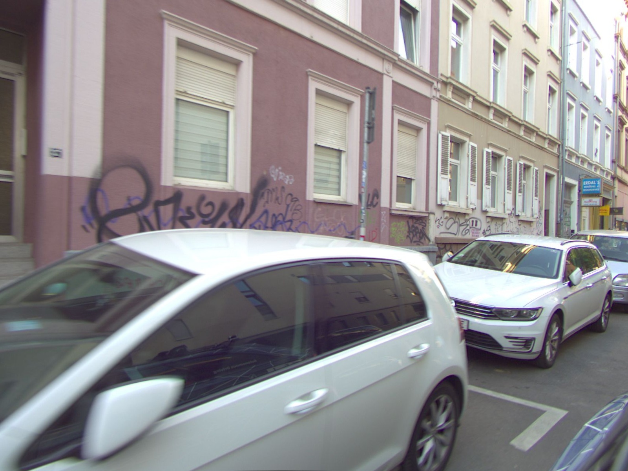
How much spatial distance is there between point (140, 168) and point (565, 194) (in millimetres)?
17970

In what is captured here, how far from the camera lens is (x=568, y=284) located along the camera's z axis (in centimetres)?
527

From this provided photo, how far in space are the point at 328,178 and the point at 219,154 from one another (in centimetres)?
250

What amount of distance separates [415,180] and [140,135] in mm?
6949

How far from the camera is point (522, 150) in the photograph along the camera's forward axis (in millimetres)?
14203

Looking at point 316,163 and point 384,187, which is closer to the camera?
point 316,163

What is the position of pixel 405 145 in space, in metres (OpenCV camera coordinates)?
(2.15, -2.06, 9.45)

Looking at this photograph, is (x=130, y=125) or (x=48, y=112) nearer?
(x=48, y=112)

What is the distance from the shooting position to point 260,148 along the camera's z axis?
6.20 m

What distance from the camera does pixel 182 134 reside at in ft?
18.2

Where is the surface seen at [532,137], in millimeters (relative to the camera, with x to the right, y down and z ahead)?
(7809, -3400, 14655)

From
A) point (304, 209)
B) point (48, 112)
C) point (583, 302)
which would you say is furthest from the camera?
point (304, 209)

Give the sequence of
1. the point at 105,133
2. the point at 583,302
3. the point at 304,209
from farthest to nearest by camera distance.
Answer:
the point at 304,209 → the point at 583,302 → the point at 105,133

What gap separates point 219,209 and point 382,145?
13.9 ft

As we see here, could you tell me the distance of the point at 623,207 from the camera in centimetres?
2372

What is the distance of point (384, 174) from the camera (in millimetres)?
8515

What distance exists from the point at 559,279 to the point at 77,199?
236 inches

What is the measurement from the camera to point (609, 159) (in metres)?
24.1

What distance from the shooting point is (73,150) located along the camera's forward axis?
14.3 feet

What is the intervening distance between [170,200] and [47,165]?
1481 millimetres

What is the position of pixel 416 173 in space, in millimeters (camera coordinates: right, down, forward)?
(2504, -1475, 9857)

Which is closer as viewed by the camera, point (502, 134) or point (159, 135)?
point (159, 135)

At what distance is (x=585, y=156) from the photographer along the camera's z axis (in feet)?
64.7
